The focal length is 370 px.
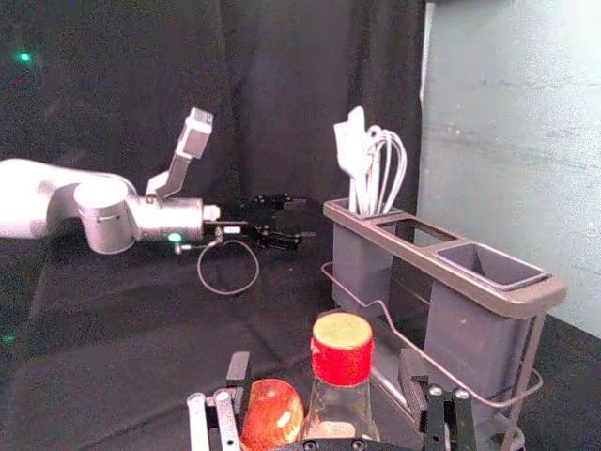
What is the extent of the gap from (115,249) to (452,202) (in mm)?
808

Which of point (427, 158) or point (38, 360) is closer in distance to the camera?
point (38, 360)

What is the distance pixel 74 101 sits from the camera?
78.1 centimetres

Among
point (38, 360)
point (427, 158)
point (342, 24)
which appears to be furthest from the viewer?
point (427, 158)

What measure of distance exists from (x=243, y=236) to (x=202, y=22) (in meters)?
0.558

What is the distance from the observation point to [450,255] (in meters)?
0.291

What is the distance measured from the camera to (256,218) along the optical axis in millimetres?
511

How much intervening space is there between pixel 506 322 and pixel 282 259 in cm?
42.7

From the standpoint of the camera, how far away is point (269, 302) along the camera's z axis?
51.7cm

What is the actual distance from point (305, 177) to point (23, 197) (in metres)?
0.703

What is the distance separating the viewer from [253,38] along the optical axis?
0.856 metres

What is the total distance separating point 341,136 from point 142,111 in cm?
62.1

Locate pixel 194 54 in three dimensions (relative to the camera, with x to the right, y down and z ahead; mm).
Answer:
(-233, -382, 815)

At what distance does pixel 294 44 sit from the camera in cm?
88.7

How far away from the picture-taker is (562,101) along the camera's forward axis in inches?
27.36

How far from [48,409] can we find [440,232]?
0.409 meters

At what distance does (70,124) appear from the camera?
79.3cm

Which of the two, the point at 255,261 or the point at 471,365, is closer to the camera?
the point at 471,365

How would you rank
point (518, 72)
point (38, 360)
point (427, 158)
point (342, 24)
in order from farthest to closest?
point (427, 158), point (342, 24), point (518, 72), point (38, 360)

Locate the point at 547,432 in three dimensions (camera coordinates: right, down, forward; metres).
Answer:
(0.222, 0.185, 0.328)

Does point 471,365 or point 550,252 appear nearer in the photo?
point 471,365

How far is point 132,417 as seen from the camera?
343 mm

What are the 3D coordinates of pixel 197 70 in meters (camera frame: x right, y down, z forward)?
(-0.231, -0.351, 0.831)
